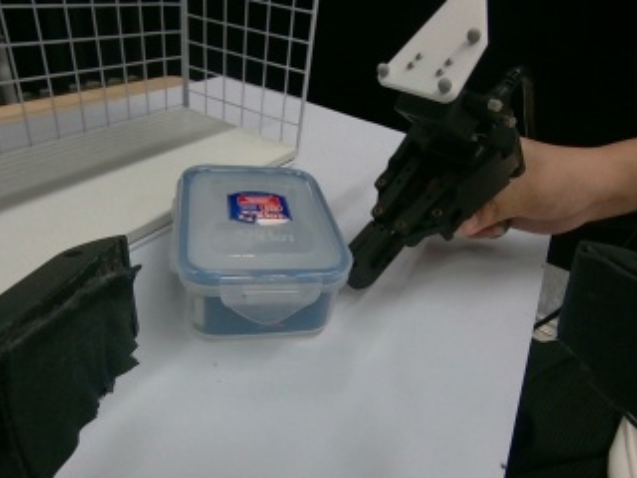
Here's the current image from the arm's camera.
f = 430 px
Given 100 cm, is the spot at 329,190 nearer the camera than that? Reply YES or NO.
YES

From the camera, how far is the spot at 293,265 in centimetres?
roughly 22.1 cm

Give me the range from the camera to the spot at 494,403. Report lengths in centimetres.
roughly 23.2 cm

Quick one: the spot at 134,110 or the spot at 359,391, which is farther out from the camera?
the spot at 134,110

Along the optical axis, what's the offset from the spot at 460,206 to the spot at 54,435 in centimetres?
roughly -18.5 cm

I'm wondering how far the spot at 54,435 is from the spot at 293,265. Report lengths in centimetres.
roughly 15.6 cm

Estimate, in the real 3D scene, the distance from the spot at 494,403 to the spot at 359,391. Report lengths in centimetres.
roughly 7.4 cm

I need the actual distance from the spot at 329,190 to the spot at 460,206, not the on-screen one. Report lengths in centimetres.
roughly 17.2 cm

